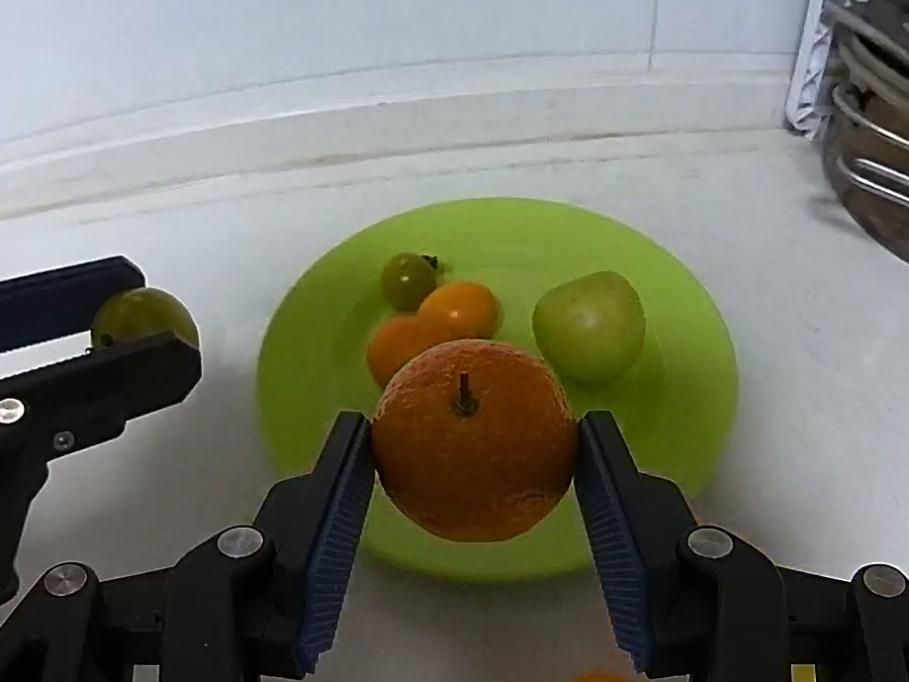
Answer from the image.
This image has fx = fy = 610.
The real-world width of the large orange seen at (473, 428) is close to 3.8 centimetres.
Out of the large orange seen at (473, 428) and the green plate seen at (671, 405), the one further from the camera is the green plate.
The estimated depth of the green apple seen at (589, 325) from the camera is 25.2 centimetres.
